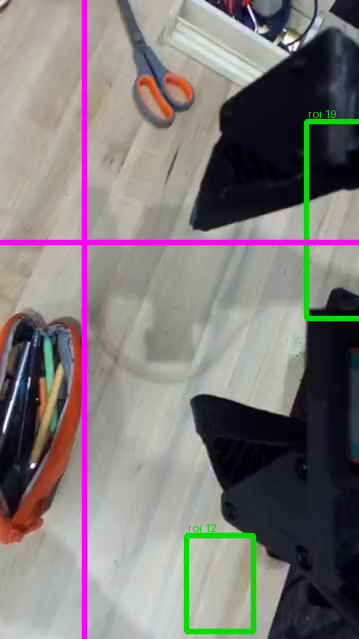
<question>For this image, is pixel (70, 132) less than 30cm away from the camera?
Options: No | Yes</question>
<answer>No</answer>
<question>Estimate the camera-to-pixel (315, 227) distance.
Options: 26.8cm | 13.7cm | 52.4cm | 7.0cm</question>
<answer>52.4cm</answer>
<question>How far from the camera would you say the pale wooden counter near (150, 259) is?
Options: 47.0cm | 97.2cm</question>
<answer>47.0cm</answer>
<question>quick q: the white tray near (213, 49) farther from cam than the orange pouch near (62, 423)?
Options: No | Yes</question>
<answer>Yes</answer>
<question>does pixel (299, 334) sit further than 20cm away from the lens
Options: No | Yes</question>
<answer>Yes</answer>
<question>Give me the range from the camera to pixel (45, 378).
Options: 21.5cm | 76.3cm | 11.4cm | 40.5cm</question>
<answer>40.5cm</answer>
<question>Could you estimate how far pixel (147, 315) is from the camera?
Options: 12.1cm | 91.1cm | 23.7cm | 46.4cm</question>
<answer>46.4cm</answer>
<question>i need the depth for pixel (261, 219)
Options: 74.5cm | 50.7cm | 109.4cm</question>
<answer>50.7cm</answer>
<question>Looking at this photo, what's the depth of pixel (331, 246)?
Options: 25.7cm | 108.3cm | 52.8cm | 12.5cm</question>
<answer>52.8cm</answer>
